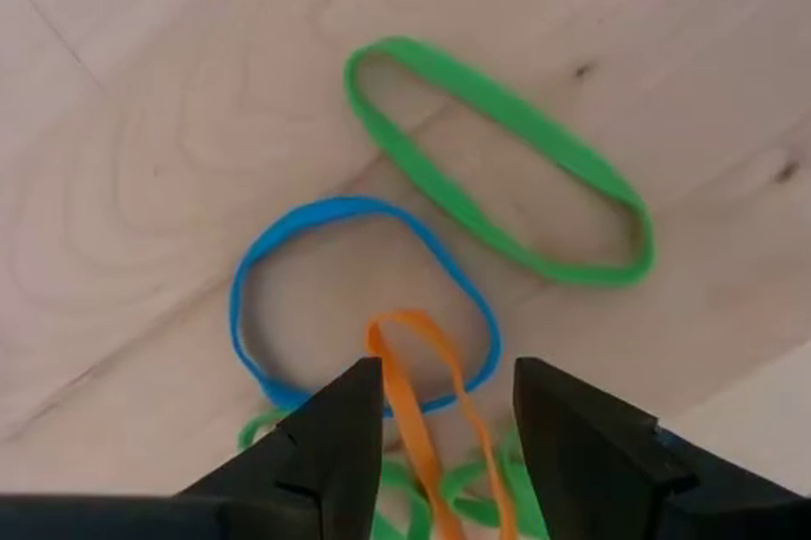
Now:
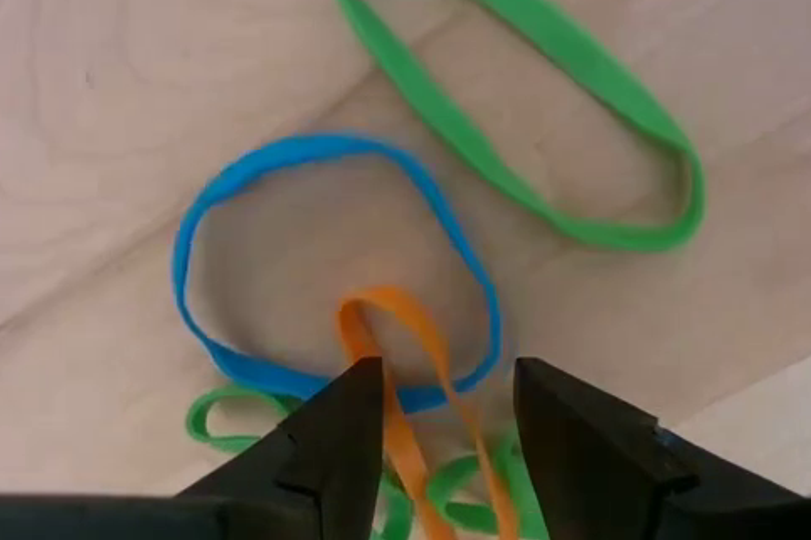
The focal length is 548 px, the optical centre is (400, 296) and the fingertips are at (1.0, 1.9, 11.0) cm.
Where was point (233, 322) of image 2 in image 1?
[278, 357]
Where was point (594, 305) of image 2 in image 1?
[574, 330]
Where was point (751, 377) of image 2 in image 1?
[719, 385]
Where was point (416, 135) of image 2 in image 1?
[417, 204]
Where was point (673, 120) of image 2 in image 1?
[625, 181]
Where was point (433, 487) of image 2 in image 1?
[447, 488]
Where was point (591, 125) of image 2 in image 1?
[558, 190]
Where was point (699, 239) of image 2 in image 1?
[654, 275]
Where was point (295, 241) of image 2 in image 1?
[325, 286]
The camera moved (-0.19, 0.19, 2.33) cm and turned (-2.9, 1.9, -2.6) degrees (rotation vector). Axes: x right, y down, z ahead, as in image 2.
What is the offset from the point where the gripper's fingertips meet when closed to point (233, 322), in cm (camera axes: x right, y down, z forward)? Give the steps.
Same point in image 1: (278, 357)
Lens distortion: small, but the point shifts too little to triangulate reliably
Estimated depth ~ 11.0 cm
Right of the camera = (x - centre x) * depth / focal length = (233 - 400) * 11.0 / 548 = -3.4 cm
Down from the camera = (y - centre y) * depth / focal length = (322 - 296) * 11.0 / 548 = 0.5 cm
Offset = (right, down, depth) - fingertips = (-3.4, 0.5, 11.0) - (1.0, 1.9, 11.0) = (-4.4, -1.4, 0.0) cm
Between the fingers? maybe
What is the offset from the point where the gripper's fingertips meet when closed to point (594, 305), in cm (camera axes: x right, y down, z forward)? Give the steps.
Same point in image 1: (574, 330)
Lens distortion: small
Without the rotation = (574, 330) rotated by (2.9, -1.9, 2.6) degrees = (553, 309)
Parallax in x = 553 - 594 = -41 px
Pixels from centre = 553 - 400 = 153 px
Depth = (focal length * move right - pixels from centre * move ahead) / parallax = (548 * (-0.19) - 153 * 2.33) / (-41) = (-104.12 - 356.49) / (-41) = -460.61 / (-41) = 11.2 cm
Right of the camera = (x - centre x) * depth / focal length = (594 - 400) * 11.2 / 548 = 4.0 cm
Down from the camera = (y - centre y) * depth / focal length = (305 - 296) * 11.2 / 548 = 0.2 cm
Offset = (right, down, depth) - fingertips = (4.0, 0.2, 11.2) - (1.0, 1.9, 11.0) = (3.0, -1.7, 0.2) cm
Between the fingers? maybe
